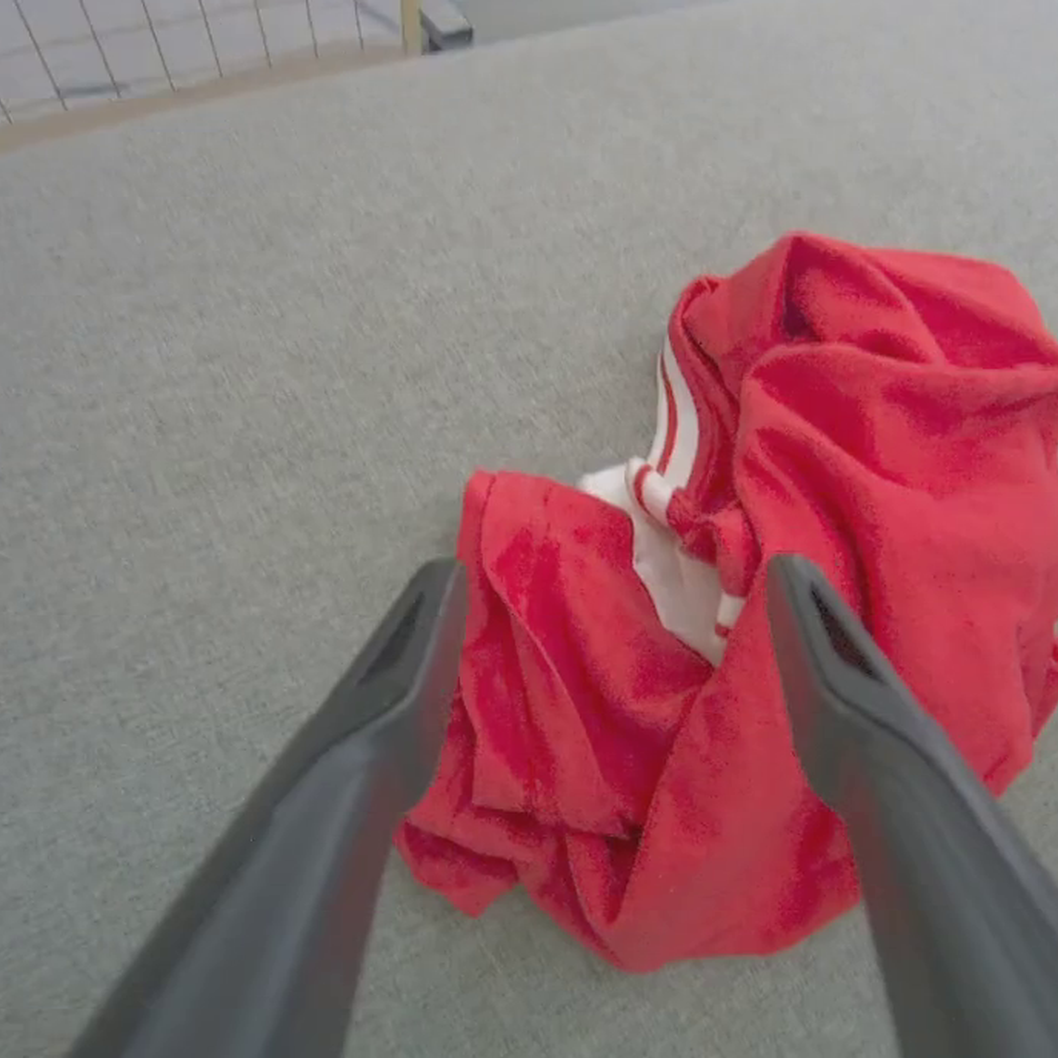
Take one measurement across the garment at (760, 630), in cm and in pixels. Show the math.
Actual span ≈ 19.2 cm
Edge pixels: (695, 958), (839, 240)
Apparent span = √((839 − 695)² + (958 − 240)²) = 732 px
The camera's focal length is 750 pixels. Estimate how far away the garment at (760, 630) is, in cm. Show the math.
Distance from the camera = focal length × actual span / apparent span = 750 × 19.2 / 732 = 19.7 cm
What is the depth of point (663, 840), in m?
0.159
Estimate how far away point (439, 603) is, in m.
0.097
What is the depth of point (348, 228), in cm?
27.9
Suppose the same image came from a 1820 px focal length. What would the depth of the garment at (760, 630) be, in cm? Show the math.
Distance from the camera = focal length × actual span / apparent span = 1820 × 19.2 / 732 = 47.7 cm
